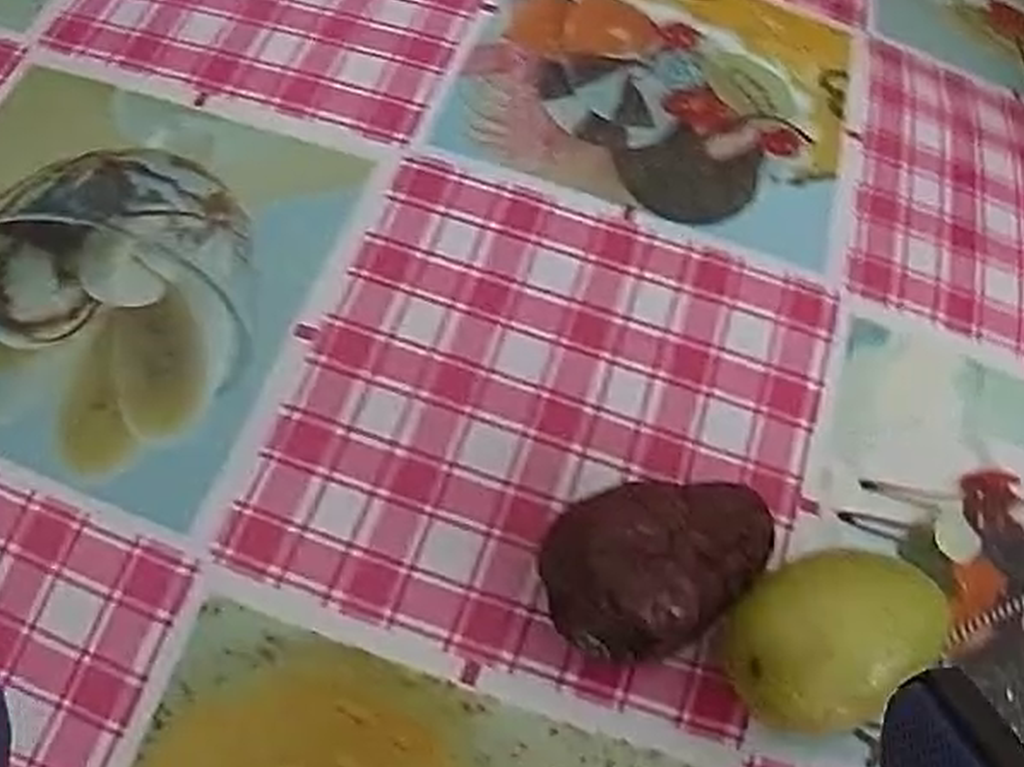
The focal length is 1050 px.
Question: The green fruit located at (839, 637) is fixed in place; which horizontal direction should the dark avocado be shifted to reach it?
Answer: right

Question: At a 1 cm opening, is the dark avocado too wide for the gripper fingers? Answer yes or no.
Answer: yes

